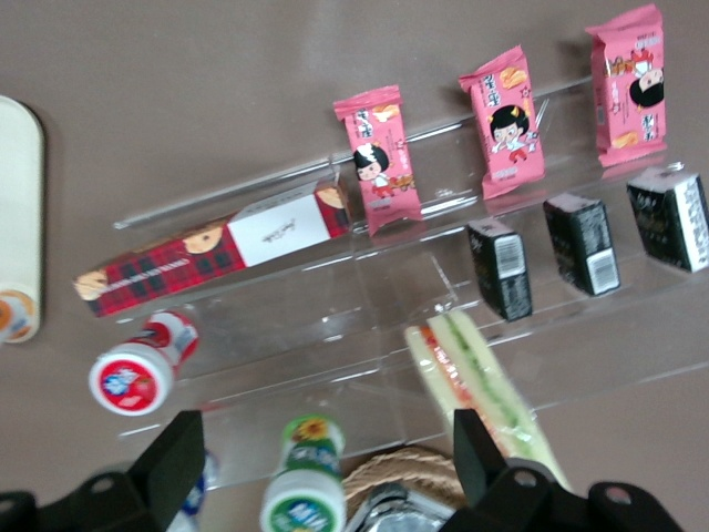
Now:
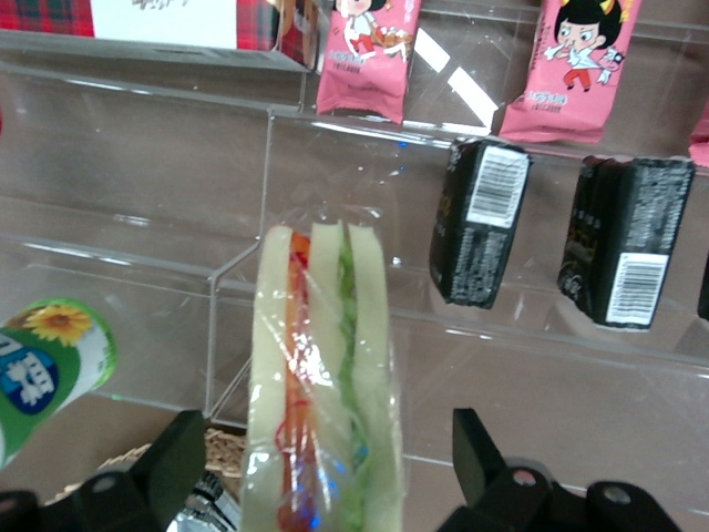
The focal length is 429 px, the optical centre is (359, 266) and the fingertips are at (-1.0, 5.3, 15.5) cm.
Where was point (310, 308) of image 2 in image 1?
[451, 363]
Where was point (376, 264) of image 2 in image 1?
[470, 326]
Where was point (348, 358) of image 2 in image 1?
[482, 379]
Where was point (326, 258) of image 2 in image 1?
[444, 335]
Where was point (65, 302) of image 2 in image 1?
[305, 416]
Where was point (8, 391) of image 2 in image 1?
[328, 470]
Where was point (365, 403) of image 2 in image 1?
[502, 396]
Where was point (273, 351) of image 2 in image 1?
[446, 390]
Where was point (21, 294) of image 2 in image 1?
[273, 422]
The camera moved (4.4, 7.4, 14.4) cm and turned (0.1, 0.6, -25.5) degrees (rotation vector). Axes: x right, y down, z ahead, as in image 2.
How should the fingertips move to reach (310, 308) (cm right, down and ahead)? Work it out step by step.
In image 1: (451, 363)
Lens distortion: small
Corrected for the turn = (451, 363) rotated by (-0.1, -0.6, 25.5) degrees = (396, 393)
Shift in x = 396 - 310 = 86 px
Pixels from centre = 396 - 359 = 37 px
Depth = (focal length × move right - pixels from centre × move ahead) / shift = (429 × 4.4 - 37 × 14.4) / 86 = (1887.6 - 532.8) / 86 = 1354.8 / 86 = 15.8 cm
Right of the camera = (x - centre x) × depth / focal length = (310 - 359) × 15.8 / 429 = -1.8 cm
Down from the camera = (y - centre y) × depth / focal length = (308 - 266) × 15.8 / 429 = 1.5 cm
Offset = (right, down, depth) - fingertips = (-1.8, 1.5, 15.8) - (-1.0, 5.3, 15.5) = (-0.8, -3.8, 0.3) cm
Would the fingertips close on that exact spot? no
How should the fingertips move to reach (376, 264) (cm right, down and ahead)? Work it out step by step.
In image 1: (470, 326)
Lens distortion: small
Corrected for the turn = (470, 326) rotated by (-0.1, -0.6, 25.5) degrees = (429, 367)
Shift in y = 367 - 264 = 103 px
Pixels from centre = 367 - 266 = 101 px
Depth = (focal length × move down - pixels from centre × move ahead) / shift = (429 × 7.4 - 101 × 14.4) / 103 = (3174.6 - 1454.4) / 103 = 1720.2 / 103 = 16.7 cm
Right of the camera = (x - centre x) × depth / focal length = (376 - 359) × 16.7 / 429 = 0.7 cm
Down from the camera = (y - centre y) × depth / focal length = (264 - 266) × 16.7 / 429 = -0.1 cm
Offset = (right, down, depth) - fingertips = (0.7, -0.1, 16.7) - (-1.0, 5.3, 15.5) = (1.7, -5.4, 1.2) cm
Would the fingertips close on that exact spot? no
